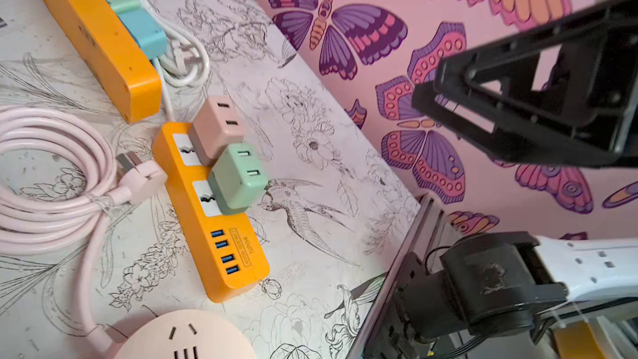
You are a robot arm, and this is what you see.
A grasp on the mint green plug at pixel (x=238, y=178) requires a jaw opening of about 0.05 meters.
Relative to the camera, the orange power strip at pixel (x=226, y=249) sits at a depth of 0.25 meters.
